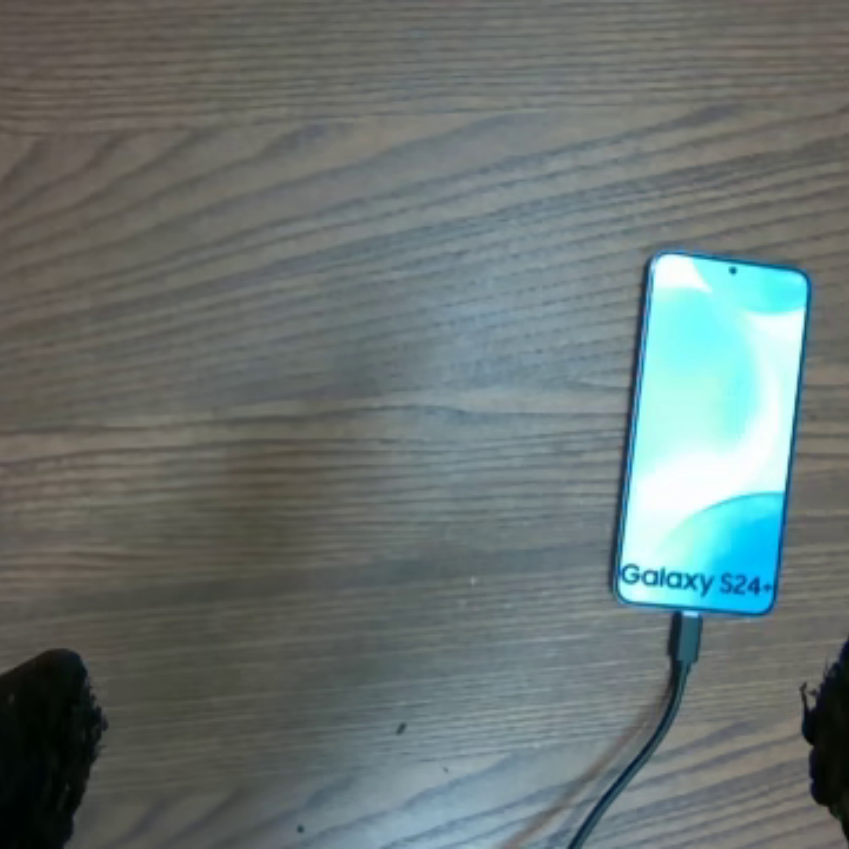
Q1. Viewed in portrait after a clockwise quarter-turn, does the phone lie toward the bottom or top?
Options: bottom | top
A1. bottom

Q2. Turning the picture 90 degrees clockwise into portrait, which half would hold the lead, the bottom or top?
Options: bottom | top
A2. bottom

Q3. If pixels are streamed from the bottom row upward, does the lead arrive after the phone?
Options: no | yes
A3. no

Q4. If the items were numbered upward starting from the bottom of the picture, which of the lead or the phone gets the larger number?
Options: the lead | the phone
A4. the phone

